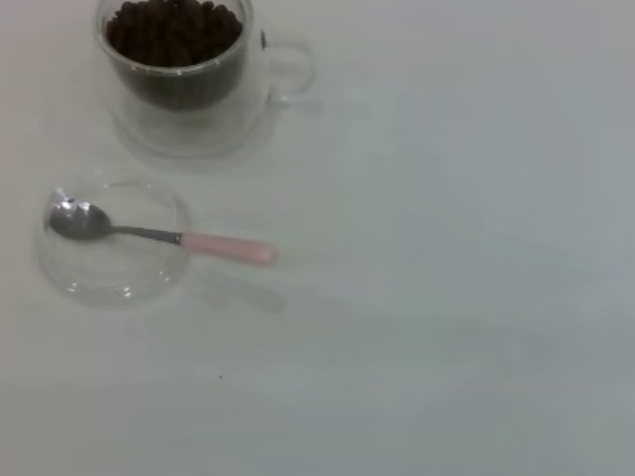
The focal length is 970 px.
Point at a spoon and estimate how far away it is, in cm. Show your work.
Pixel: (78, 220)
Endpoints: (49, 213), (268, 264)
Span in pixels = √((268 − 49)² + (264 − 213)²) = 225 px
Actual span ≈ 13.0 cm
Distance = focal length × actual span ÷ span in pixels = 970 × 13.0 ÷ 225 = 56.0 cm
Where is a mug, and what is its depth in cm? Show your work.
Pixel: (198, 109)
Endpoints: (101, 72), (312, 72)
Span in pixels = 312 − 101 = 211 px
Actual span ≈ 13.4 cm
Distance = focal length × actual span ÷ span in pixels = 970 × 13.4 ÷ 211 = 61.6 cm
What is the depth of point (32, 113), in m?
0.602
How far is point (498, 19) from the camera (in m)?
0.664
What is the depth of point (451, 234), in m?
0.575
